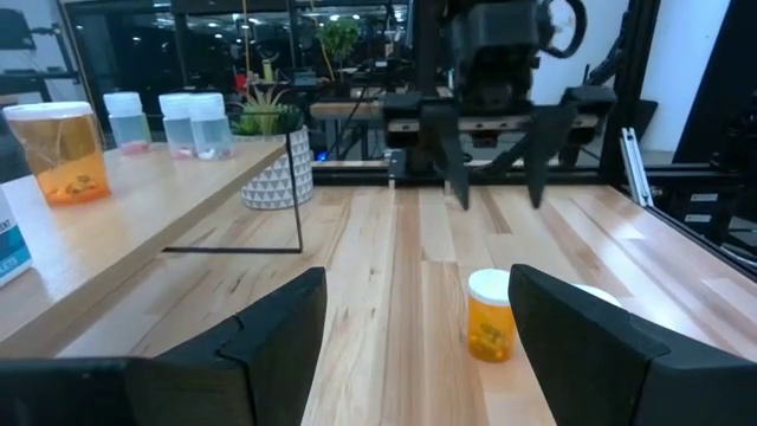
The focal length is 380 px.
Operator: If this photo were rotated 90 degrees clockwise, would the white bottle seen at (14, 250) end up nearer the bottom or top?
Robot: top
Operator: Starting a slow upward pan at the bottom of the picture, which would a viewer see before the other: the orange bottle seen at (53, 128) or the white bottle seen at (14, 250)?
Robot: the white bottle
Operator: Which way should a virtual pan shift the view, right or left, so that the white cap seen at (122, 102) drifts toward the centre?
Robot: left
